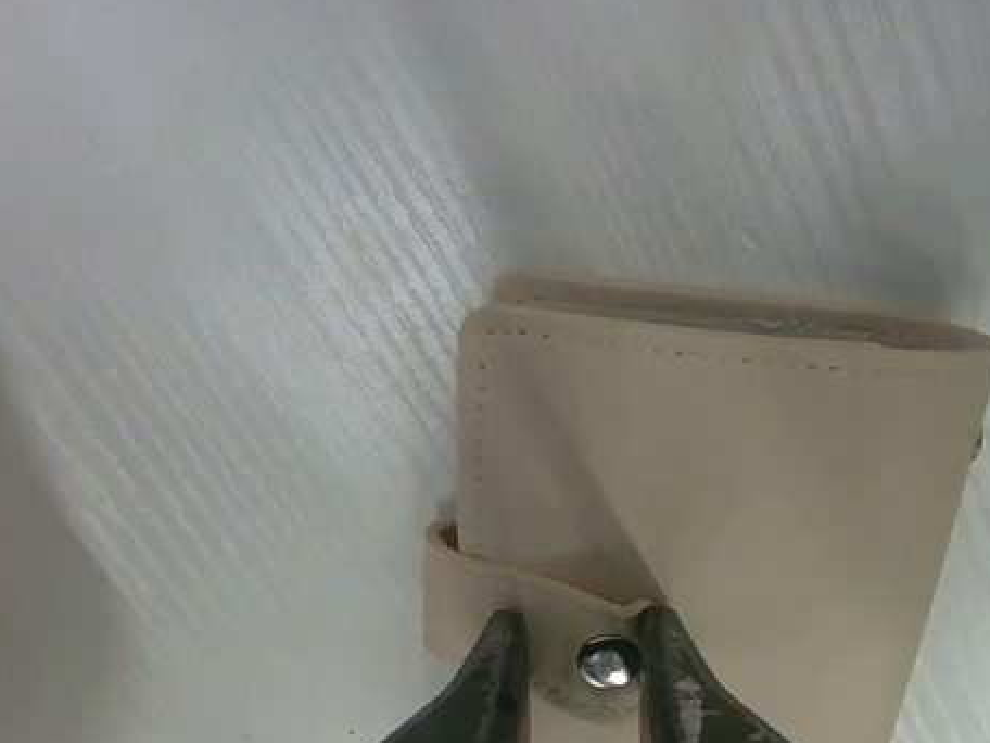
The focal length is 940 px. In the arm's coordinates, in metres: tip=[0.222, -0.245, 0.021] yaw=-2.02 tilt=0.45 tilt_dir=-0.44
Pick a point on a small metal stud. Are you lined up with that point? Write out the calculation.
Small metal stud: at (608, 650)
Where the gripper would land: (589, 628)
Gap right in the image ≈ 0.004 m
Gap up in the image ≈ 0.000 m
Image right, in the arm's axes = (cos(yaw), sin(yaw)) = (cos(-2.02), sin(-2.02)) = (-0.434, -0.901)
Image up, in the arm's axes = (-sin(yaw), cos(yaw)) = (0.901, -0.434)
Move = gap right × image right + gap up × image up = 0.004 × (-0.434, -0.901) + 0.000 × (0.901, -0.434) = (-0.002, -0.004) m
New position = tip + move = (0.222, -0.245) + (-0.002, -0.004) = (0.220, -0.249) m
Length of the move = √((-0.002)² + (-0.004)²) = 0.004 m
Lined up (within 0.02 m)? 0.004 < 0.02, so yes
